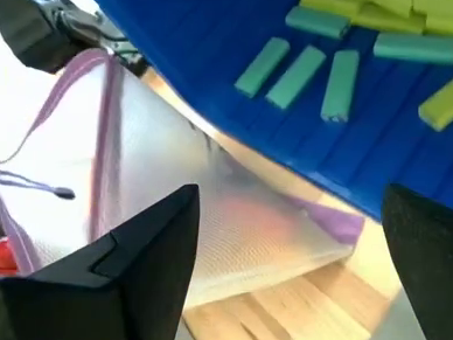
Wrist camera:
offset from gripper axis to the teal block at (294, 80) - right by 2.6 cm, down by 2.6 cm
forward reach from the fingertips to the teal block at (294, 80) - 29.5 cm
